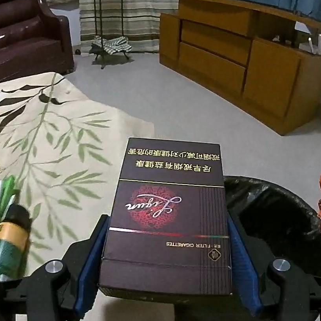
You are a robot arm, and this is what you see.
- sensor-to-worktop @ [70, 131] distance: 0.238 m
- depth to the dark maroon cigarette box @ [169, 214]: 0.106 m
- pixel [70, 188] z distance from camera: 0.179 m
